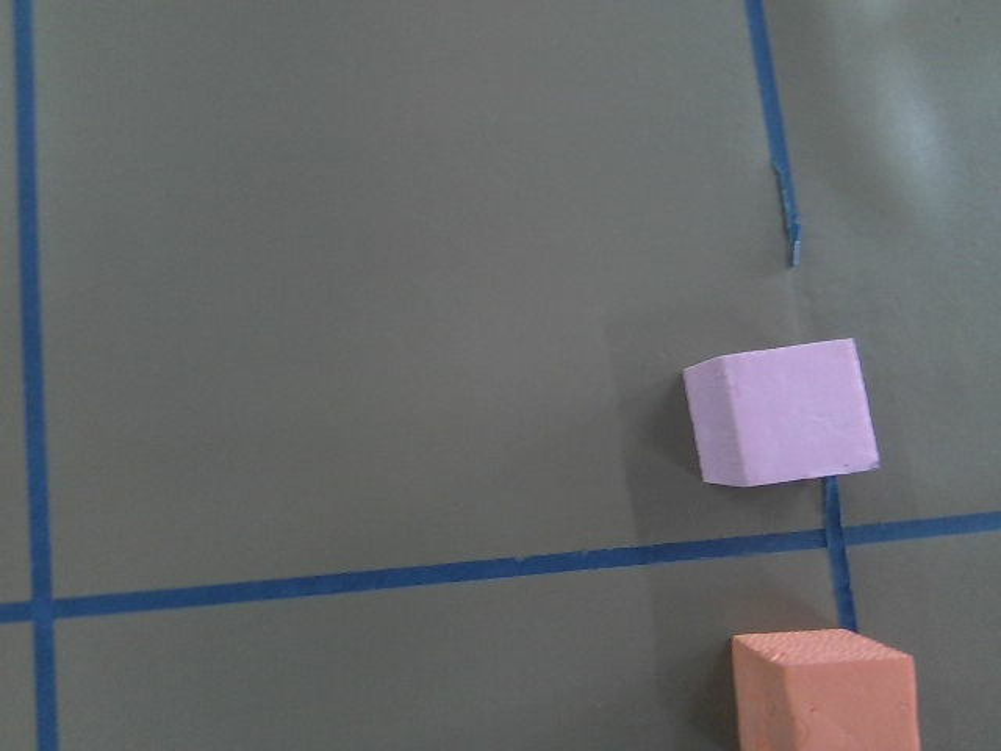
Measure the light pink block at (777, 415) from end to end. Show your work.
Real size ≈ 7.8 cm
Opposite edges: (695, 427), (867, 402)
Size in the image = √((867 − 695)² + (427 − 402)²) = 174 px
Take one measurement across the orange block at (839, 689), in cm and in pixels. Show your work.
Real size ≈ 8.0 cm
Opposite edges: (737, 689), (915, 689)
Size in the image = 915 − 737 = 178 px
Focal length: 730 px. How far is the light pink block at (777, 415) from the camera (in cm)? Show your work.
Depth = focal length × real size / size in the image = 730 × 7.8 / 174 = 32.7 cm
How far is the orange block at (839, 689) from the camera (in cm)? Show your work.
Depth = focal length × real size / size in the image = 730 × 8.0 / 178 = 32.8 cm
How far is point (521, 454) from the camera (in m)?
0.38
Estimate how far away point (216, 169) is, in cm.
38.4
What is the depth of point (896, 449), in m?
0.39
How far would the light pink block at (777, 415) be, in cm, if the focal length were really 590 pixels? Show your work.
Depth = focal length × real size / size in the image = 590 × 7.8 / 174 = 26.4 cm
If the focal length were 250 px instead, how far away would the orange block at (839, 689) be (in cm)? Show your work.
Depth = focal length × real size / size in the image = 250 × 8.0 / 178 = 11.2 cm
